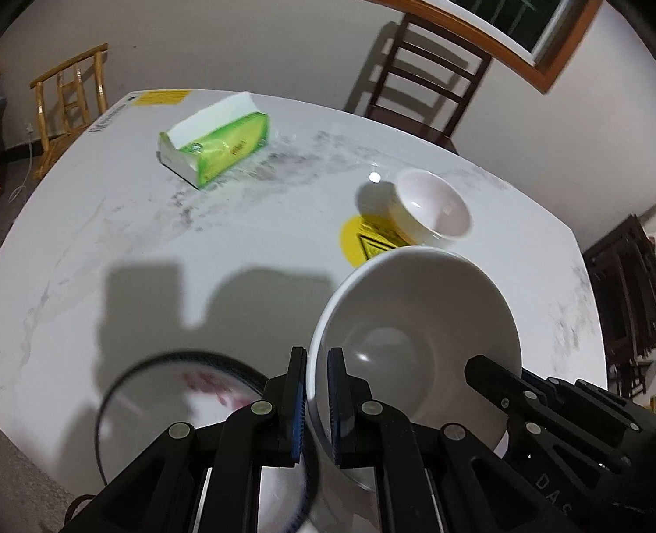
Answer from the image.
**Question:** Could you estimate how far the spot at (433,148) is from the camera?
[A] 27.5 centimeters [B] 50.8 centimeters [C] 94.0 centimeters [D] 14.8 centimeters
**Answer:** B

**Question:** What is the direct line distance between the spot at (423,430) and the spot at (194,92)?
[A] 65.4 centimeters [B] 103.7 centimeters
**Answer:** A

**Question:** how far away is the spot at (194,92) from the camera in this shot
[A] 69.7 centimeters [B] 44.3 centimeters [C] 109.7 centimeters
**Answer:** B

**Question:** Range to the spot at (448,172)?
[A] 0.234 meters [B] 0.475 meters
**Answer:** B

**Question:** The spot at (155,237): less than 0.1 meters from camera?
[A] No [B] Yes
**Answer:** A

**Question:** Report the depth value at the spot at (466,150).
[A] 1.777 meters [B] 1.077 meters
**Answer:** B

